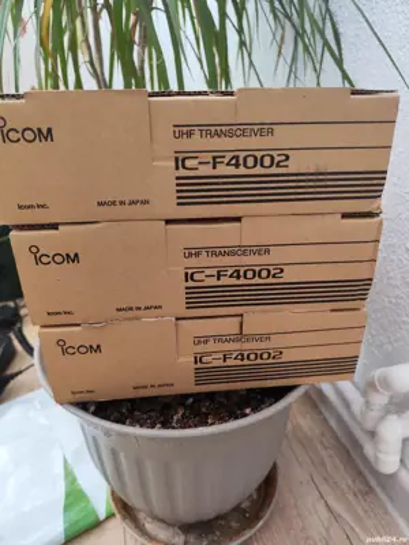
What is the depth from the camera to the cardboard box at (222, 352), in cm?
36.4
